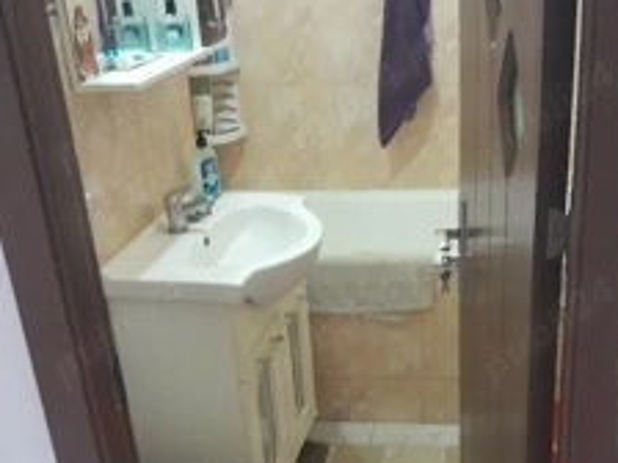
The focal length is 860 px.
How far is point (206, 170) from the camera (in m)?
2.43
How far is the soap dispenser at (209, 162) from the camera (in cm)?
245.3
